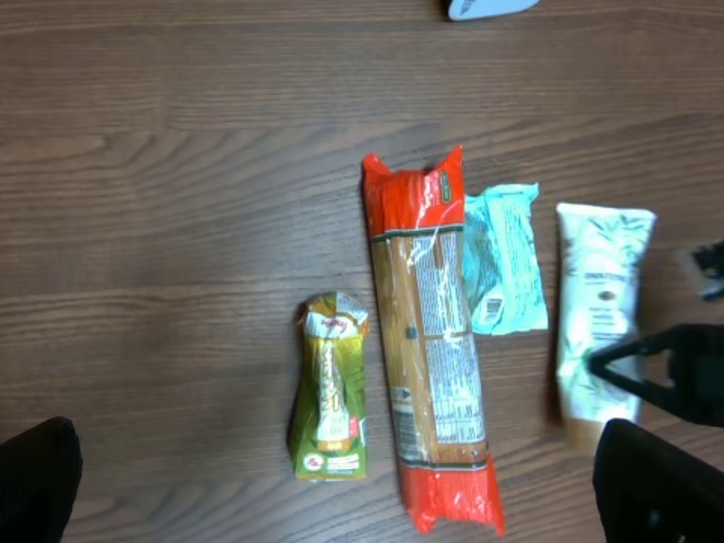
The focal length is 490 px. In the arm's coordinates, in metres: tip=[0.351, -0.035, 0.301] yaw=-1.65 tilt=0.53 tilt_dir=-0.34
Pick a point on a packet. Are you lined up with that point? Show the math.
Packet: pixel (412, 198)
Spot straight below the gripper: (270, 335)
Gap right in the image: about 0.104 m
Gap up in the image: about 0.108 m
Image right, in the arm's axes = (cos(yaw), sin(yaw)) = (cos(-1.65), sin(-1.65)) = (-0.079, -0.997)
Image up, in the arm's axes = (-sin(yaw), cos(yaw)) = (0.997, -0.079)
Move = gap right * image right + gap up * image up = 0.104 * (-0.079, -0.997) + 0.108 * (0.997, -0.079) = (0.099, -0.112) m
Target = tip + move = (0.351, -0.035) + (0.099, -0.112) = (0.450, -0.147) m
Length of the move = sqrt(0.099^2 + (-0.112)^2) = 0.149 m
Lined up (within 0.02 m)? 0.149 >= 0.02, so no
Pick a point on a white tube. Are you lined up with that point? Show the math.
White tube: pixel (607, 233)
Spot straight below the gripper: (270, 335)
Gap right in the image: about 0.283 m
Gap up in the image: about 0.090 m
Image right, in the arm's axes = (cos(yaw), sin(yaw)) = (cos(-1.65), sin(-1.65)) = (-0.079, -0.997)
Image up, in the arm's axes = (-sin(yaw), cos(yaw)) = (0.997, -0.079)
Move = gap right * image right + gap up * image up = 0.283 * (-0.079, -0.997) + 0.090 * (0.997, -0.079) = (0.067, -0.289) m
Target = tip + move = (0.351, -0.035) + (0.067, -0.289) = (0.418, -0.324) m
Length of the move = sqrt(0.067^2 + (-0.289)^2) = 0.297 m
Lined up (within 0.02 m)? 0.297 >= 0.02, so no
